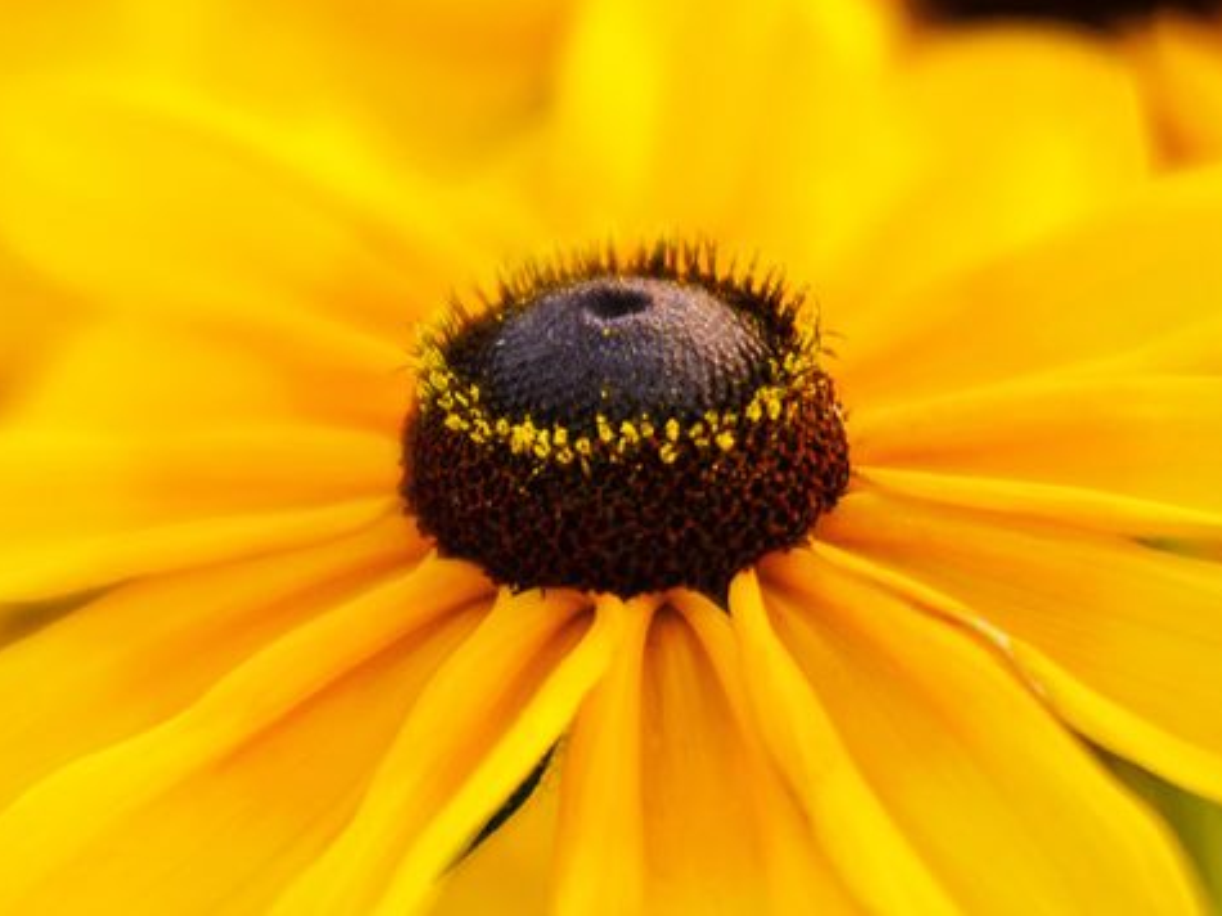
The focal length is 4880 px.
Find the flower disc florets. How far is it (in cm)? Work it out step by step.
Position in the image: (623, 425)
Opposite edges: (405, 443), (837, 407)
Span in the image = √((837 - 405)² + (443 - 407)²) = 433 px
Physical span ≈ 1.8 cm
Depth = focal length × physical span / span in the image = 4880 × 1.8 / 433 = 20.3 cm
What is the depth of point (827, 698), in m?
0.197
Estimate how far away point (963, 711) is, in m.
0.193
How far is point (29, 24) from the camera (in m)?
0.303
